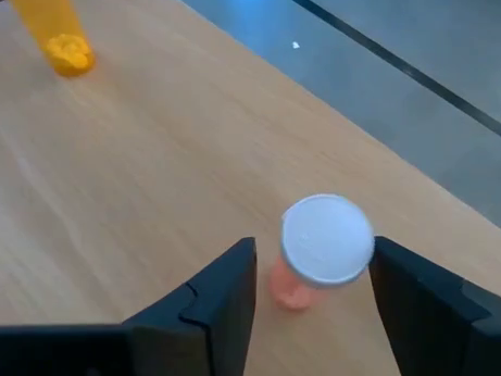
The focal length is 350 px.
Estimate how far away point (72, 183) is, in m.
0.16
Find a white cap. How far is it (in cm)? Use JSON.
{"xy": [327, 237], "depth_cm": 9.6}
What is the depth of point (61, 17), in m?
0.16
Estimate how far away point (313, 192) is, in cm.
17.3
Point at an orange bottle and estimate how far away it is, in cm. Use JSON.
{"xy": [50, 36], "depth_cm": 16.5}
